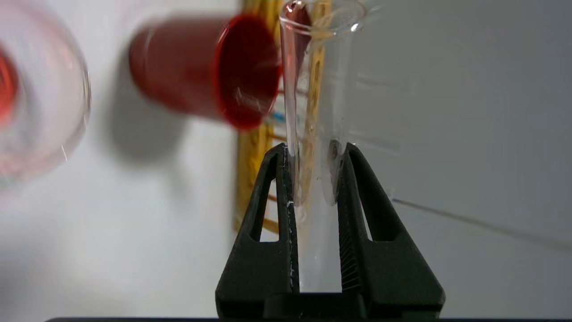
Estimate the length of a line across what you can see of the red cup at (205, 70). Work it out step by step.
Real span ≈ 6.5 cm
Edges: (202, 18), (208, 117)
Span in pixels = √((208 - 202)² + (117 - 18)²) = 99 px
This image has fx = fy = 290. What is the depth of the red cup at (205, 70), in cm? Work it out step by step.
Distance = focal length · real span / span in pixels = 290 · 6.5 / 99 = 19.0 cm
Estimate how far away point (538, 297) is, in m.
0.435
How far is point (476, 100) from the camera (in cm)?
41.7
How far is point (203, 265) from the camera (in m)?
0.353
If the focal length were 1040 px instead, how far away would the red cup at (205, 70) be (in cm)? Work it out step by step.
Distance = focal length · real span / span in pixels = 1040 · 6.5 / 99 = 68.3 cm
